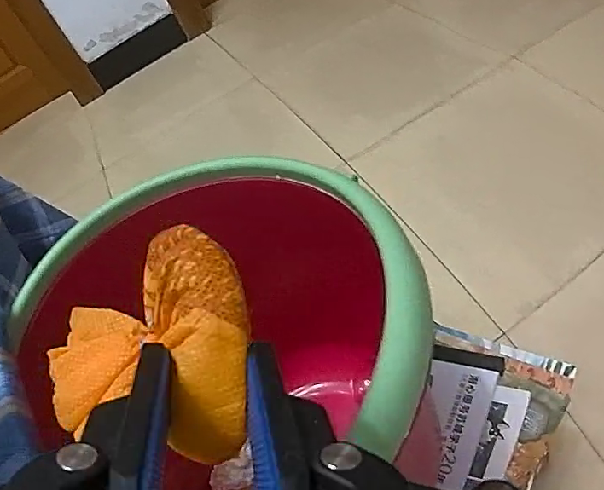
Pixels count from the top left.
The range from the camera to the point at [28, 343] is 28 cm.
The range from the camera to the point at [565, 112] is 95 cm.
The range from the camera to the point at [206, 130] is 131 cm.
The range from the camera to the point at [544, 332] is 70 cm.
